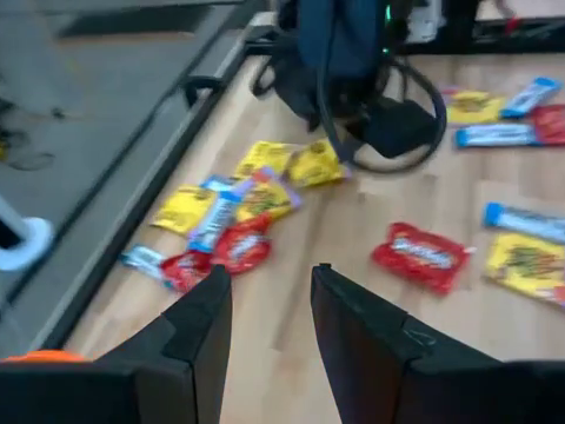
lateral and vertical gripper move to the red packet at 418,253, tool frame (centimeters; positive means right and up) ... [18, -12]
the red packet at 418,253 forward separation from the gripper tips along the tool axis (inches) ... 10
